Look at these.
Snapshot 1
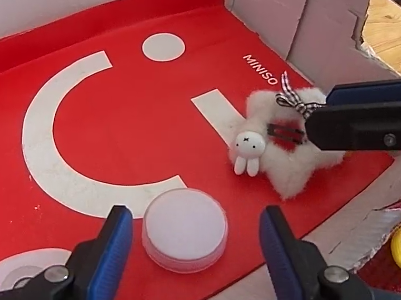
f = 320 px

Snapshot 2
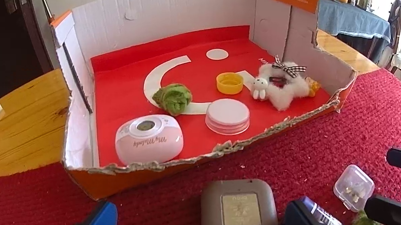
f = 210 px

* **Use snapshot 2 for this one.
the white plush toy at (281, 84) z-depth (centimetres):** 19.7
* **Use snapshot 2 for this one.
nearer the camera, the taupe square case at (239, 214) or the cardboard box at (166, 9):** taupe square case
